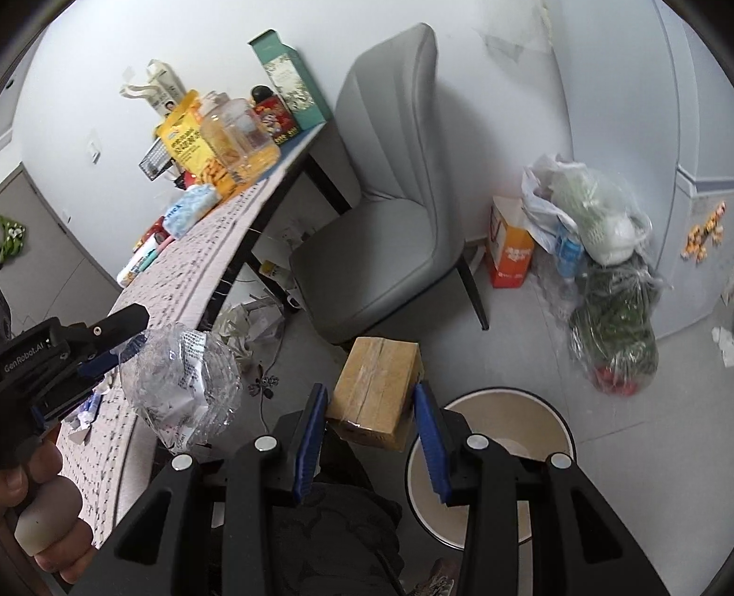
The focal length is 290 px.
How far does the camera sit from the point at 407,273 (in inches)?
23.62

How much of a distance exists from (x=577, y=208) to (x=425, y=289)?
441 millimetres

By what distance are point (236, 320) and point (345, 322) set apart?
3.316ft

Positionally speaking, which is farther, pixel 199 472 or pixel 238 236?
pixel 238 236

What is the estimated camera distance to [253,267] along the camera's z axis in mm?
1180

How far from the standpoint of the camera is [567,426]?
295 millimetres

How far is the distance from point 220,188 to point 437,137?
1.669 ft

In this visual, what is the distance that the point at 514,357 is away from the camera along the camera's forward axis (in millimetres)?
814

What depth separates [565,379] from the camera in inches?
27.09

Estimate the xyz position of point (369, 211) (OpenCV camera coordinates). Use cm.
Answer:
(0.8, -26.0, 84.4)

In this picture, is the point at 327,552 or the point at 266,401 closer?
the point at 327,552

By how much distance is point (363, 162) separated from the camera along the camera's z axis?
807 mm

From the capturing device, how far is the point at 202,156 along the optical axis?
0.59 metres

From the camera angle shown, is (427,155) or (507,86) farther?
(507,86)

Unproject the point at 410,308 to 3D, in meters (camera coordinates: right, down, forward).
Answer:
(0.166, 0.039, 1.103)

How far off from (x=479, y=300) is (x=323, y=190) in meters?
0.59

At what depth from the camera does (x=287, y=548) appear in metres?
0.20

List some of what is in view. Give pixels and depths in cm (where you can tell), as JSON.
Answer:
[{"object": "round bin", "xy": [530, 425], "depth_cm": 35.9}, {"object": "grey chair", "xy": [382, 204], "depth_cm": 84.0}, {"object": "orange carton", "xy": [510, 252], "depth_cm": 84.8}, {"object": "cardboard box", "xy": [376, 385], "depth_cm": 12.4}, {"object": "grey floor", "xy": [603, 438]}]
